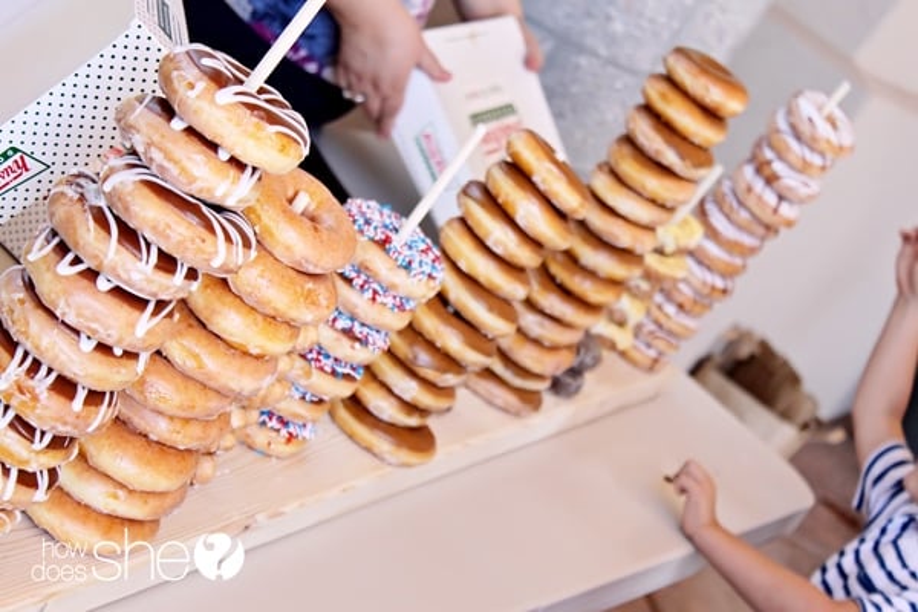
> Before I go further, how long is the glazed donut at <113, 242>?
0.088 m.
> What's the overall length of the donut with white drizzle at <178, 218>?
0.088 m.
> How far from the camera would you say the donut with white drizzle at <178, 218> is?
0.810 m.
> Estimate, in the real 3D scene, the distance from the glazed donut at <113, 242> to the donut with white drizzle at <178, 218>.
0.035 m.
